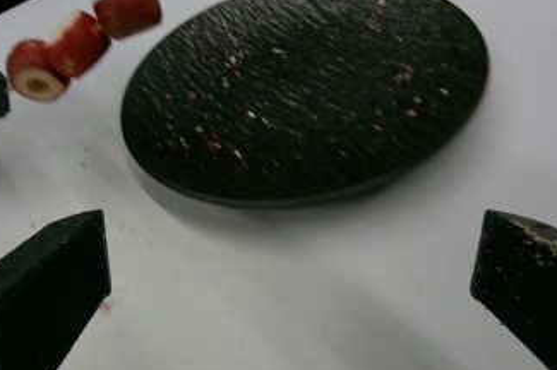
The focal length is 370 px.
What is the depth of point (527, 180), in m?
0.164
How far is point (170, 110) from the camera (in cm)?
23.0
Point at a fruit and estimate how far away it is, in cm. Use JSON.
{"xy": [76, 41], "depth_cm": 17.1}
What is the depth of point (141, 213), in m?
0.202
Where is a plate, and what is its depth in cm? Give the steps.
Location: (304, 93)
Edge pixels: (125, 94), (480, 94)
Apparent size = 480 - 125 = 355 px
Real size ~ 19.9 cm
Depth = focal length * real size / apparent size = 370 * 19.9 / 355 = 20.7 cm
